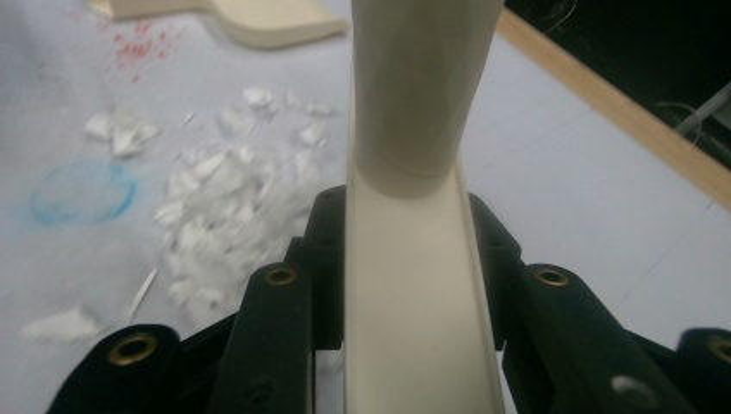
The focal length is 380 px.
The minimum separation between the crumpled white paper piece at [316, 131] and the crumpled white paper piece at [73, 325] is 151 mm.
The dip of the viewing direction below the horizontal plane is 53°.
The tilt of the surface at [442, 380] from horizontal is 10°.
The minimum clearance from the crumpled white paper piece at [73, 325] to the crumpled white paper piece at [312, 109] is 176 mm.
